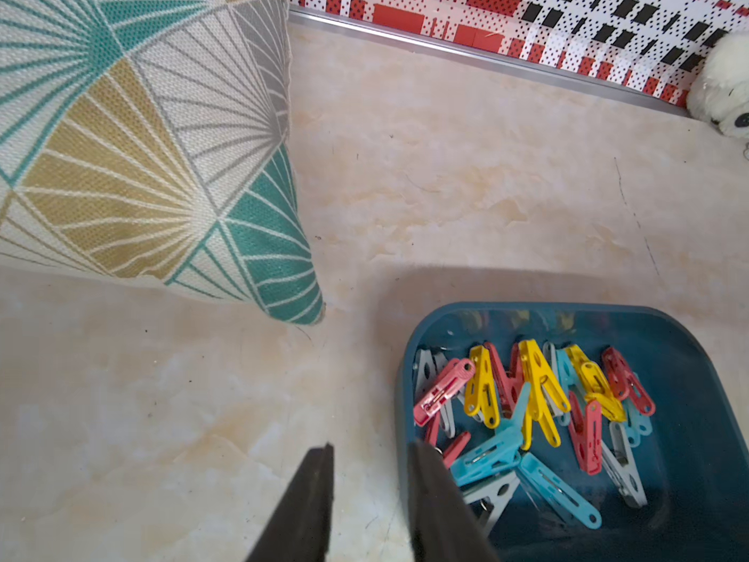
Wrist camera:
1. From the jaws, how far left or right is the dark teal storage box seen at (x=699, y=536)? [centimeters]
24.0 cm right
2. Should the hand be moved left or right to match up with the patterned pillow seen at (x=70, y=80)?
Left
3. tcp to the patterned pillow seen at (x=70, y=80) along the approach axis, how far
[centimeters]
10.3 cm
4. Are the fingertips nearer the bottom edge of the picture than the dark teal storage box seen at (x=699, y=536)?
No
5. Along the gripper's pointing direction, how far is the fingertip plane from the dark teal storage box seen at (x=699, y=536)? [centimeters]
8.5 cm
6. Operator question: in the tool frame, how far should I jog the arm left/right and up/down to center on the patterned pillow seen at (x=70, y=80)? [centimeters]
12.5 cm left, 8.3 cm up
